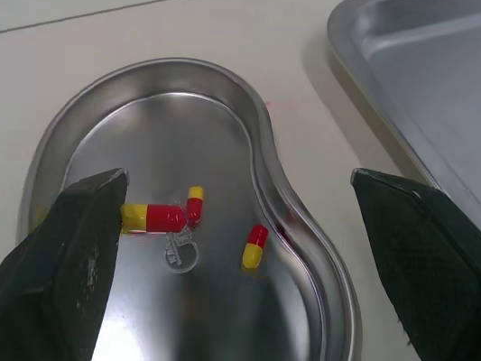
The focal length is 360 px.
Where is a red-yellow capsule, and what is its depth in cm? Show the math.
Location: (258, 236)
Edges: (247, 270), (261, 225)
Size in pixels = √((261 - 247)² + (270 - 225)²) = 47 px
Actual size ≈ 1.9 cm
Distance = focal length × actual size / size in pixels = 360 × 1.9 / 47 = 14.6 cm
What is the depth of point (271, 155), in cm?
15.5
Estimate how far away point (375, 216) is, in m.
0.089
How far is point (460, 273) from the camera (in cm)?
6.0
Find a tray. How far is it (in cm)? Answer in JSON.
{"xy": [180, 123], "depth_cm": 19.0}
